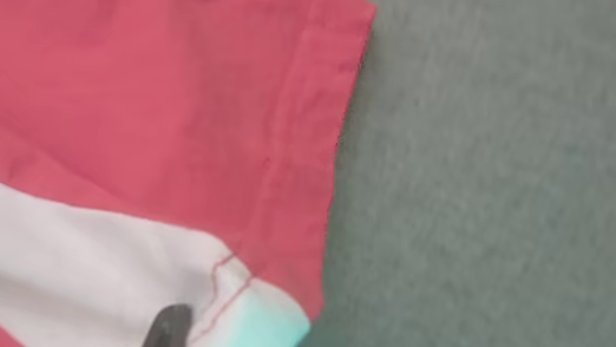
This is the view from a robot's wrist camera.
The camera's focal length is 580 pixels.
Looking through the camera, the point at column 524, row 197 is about 0.173 m away.
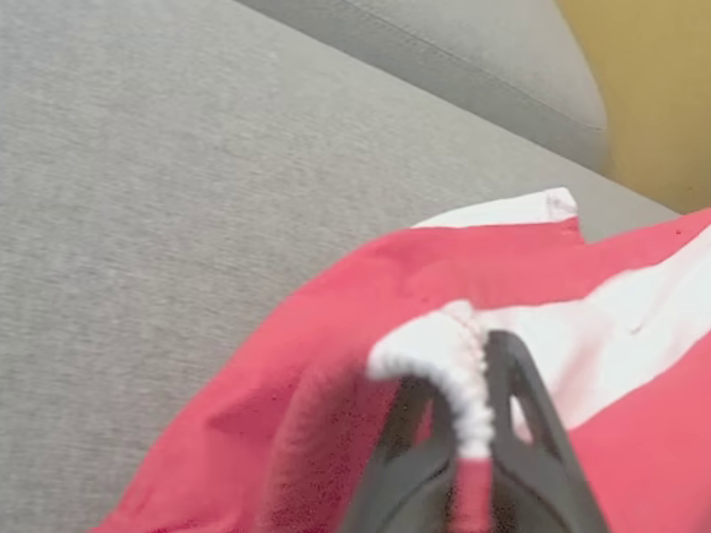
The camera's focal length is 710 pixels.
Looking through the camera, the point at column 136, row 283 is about 0.223 m away.
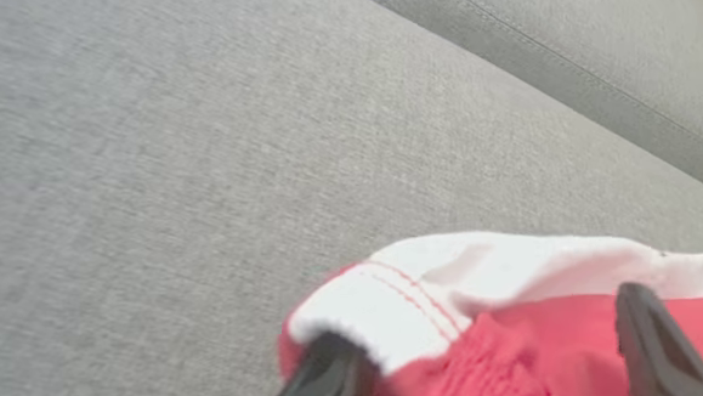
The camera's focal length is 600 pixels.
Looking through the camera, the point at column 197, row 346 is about 0.161 m away.
